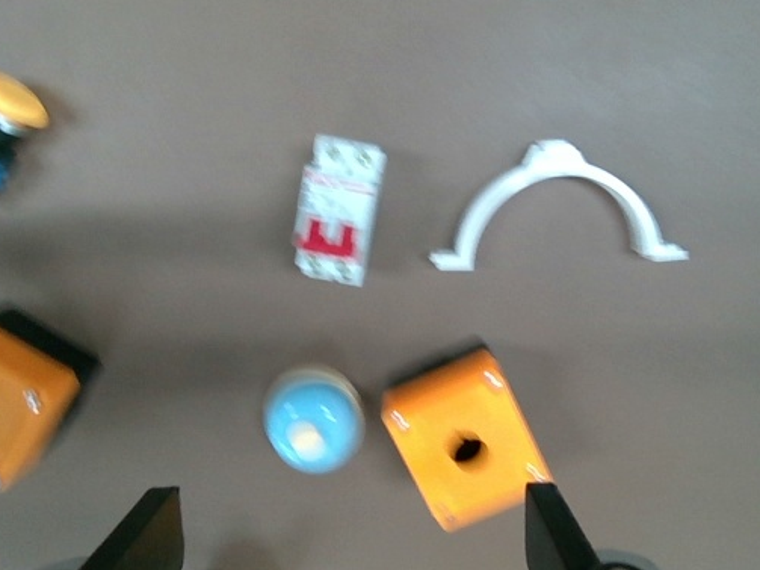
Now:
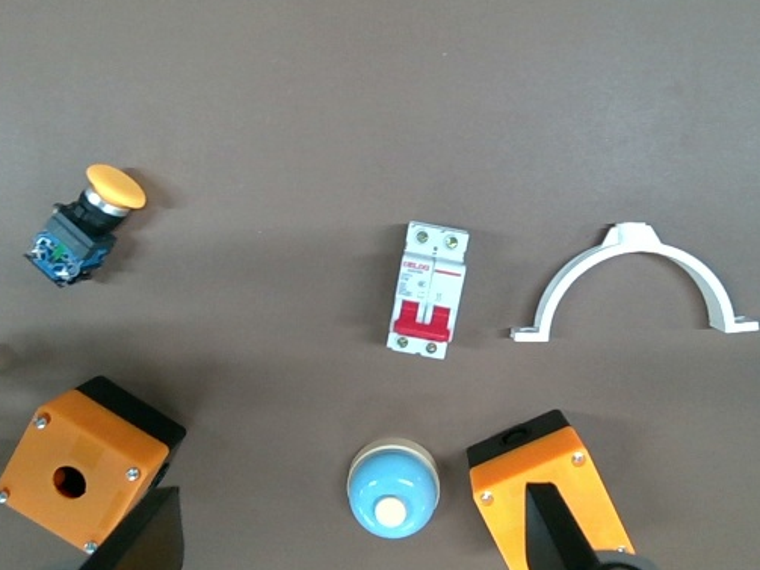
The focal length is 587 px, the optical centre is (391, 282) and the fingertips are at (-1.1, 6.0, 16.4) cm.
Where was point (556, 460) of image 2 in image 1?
[475, 389]
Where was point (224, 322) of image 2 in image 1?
[133, 244]
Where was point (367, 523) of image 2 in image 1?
[287, 455]
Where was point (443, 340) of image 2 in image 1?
[357, 264]
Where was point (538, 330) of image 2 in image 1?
[459, 254]
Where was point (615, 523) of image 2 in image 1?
[532, 453]
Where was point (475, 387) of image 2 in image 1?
[394, 313]
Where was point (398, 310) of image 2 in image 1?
[307, 230]
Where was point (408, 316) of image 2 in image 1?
[318, 237]
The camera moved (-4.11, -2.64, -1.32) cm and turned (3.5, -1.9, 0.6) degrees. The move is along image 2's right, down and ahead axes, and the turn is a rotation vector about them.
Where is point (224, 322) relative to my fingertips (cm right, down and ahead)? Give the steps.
Same point in image 1: (133, 244)
Lens distortion: small
Without the rotation = (133, 244) rotated by (-3.5, 1.9, -0.6) degrees = (156, 283)
Parallax in x = 156 - 224 = -68 px
Pixels from centre = 156 - 391 = -235 px
Depth = (focal length * move right - pixels from centre * move ahead) / parallax = (587 * (-4.11) - (-235) * (-1.32)) / (-68) = (-2412.57 - 310.2) / (-68) = -2722.77 / (-68) = 40.0 cm
Right of the camera = (x - centre x) * depth / focal length = (224 - 391) * 40.0 / 587 = -11.4 cm
Down from the camera = (y - centre y) * depth / focal length = (322 - 282) * 40.0 / 587 = 2.7 cm
Offset = (right, down, depth) - fingertips = (-11.4, 2.7, 40.0) - (-1.1, 6.0, 16.4) = (-10.3, -3.3, 23.6) cm
If I closed now, would that point be between the fingertips? no
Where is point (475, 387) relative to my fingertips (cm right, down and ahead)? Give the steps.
Same point in image 1: (394, 313)
Lens distortion: small
Without the rotation = (394, 313) rotated by (-3.5, 1.9, -0.6) degrees = (414, 349)
Parallax in x = 414 - 475 = -61 px
Pixels from centre = 414 - 391 = 23 px
Depth = (focal length * move right - pixels from centre * move ahead) / parallax = (587 * (-4.11) - 23 * (-1.32)) / (-61) = (-2412.57 - (-30.36)) / (-61) = -2382.21 / (-61) = 39.1 cm
Right of the camera = (x - centre x) * depth / focal length = (475 - 391) * 39.1 / 587 = 5.6 cm
Down from the camera = (y - centre y) * depth / focal length = (387 - 282) * 39.1 / 587 = 7.0 cm
Offset = (right, down, depth) - fingertips = (5.6, 7.0, 39.1) - (-1.1, 6.0, 16.4) = (6.7, 1.0, 22.7) cm
If I closed now, would that point be between the fingertips? no
